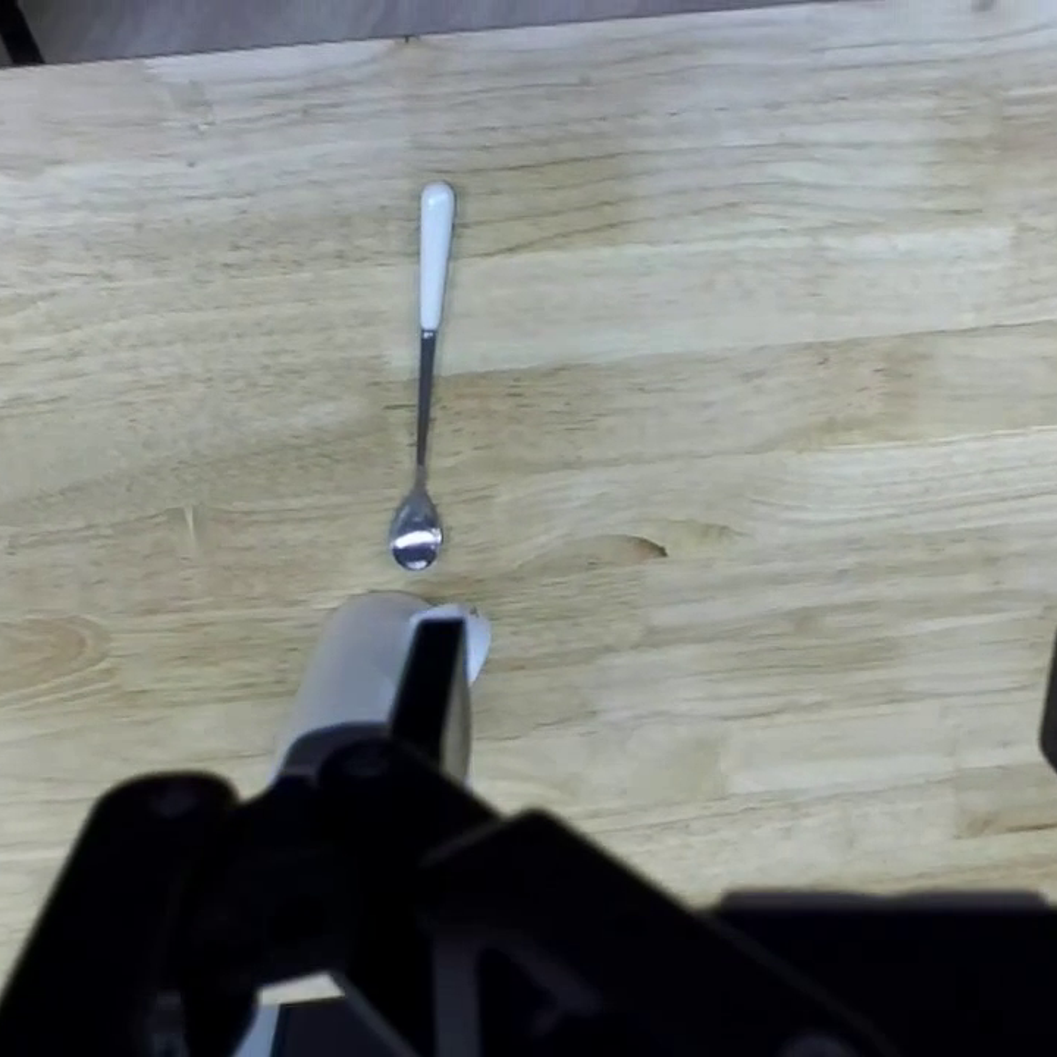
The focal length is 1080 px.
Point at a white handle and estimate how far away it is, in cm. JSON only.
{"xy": [435, 200], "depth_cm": 44.4}
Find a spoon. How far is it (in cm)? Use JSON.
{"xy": [416, 538], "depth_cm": 51.0}
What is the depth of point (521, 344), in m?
0.479
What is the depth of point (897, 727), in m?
0.588
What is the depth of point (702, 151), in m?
0.449
